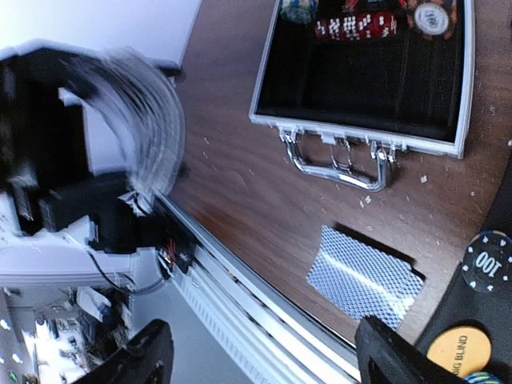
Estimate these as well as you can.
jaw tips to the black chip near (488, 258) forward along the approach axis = 3.4 centimetres.
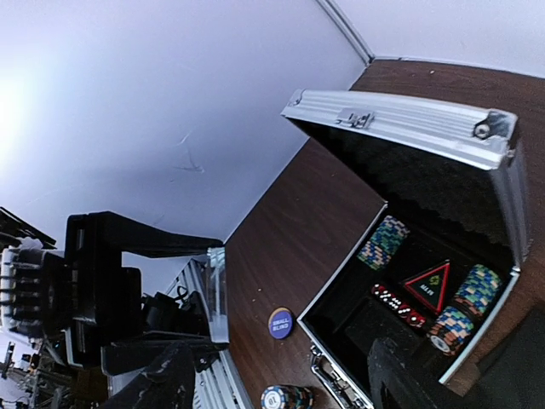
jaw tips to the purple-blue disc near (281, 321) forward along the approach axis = 26.1 centimetres.
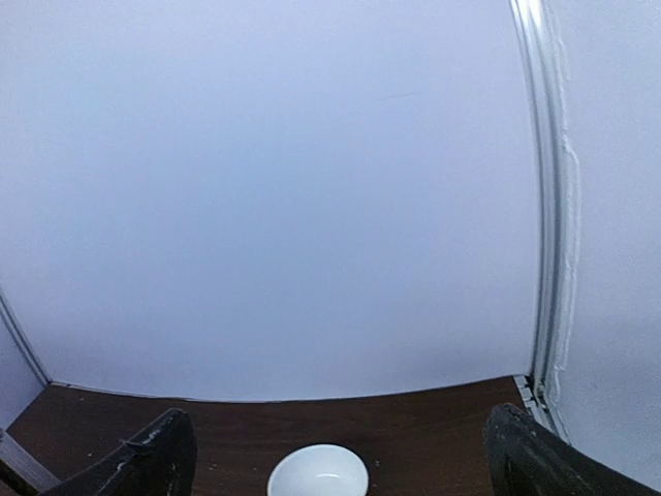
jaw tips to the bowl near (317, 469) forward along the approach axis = 17.2 centimetres.
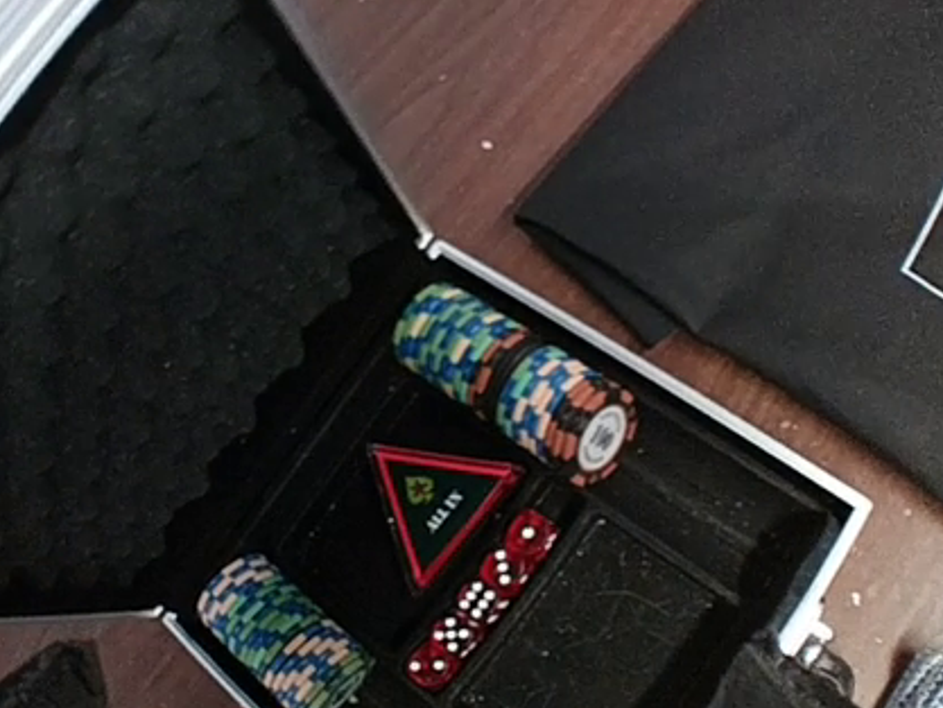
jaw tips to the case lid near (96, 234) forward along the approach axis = 11.3 centimetres.
